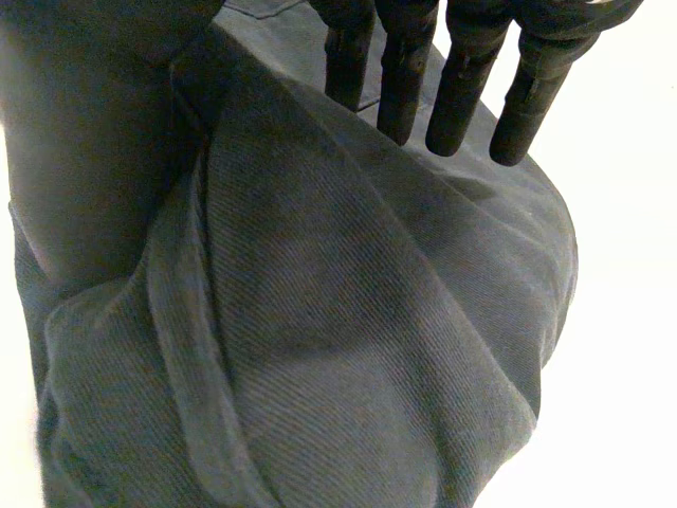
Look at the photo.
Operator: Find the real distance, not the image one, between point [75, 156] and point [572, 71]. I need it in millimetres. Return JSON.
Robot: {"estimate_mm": 708}
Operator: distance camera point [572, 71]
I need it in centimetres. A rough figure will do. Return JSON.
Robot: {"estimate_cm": 61}
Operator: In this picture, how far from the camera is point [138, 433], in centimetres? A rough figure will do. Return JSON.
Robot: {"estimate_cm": 7}
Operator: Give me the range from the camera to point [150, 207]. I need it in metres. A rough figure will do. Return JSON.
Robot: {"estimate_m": 0.08}
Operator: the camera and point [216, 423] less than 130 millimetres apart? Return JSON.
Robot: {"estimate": true}
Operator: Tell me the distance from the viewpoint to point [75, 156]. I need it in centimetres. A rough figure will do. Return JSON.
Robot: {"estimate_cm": 7}
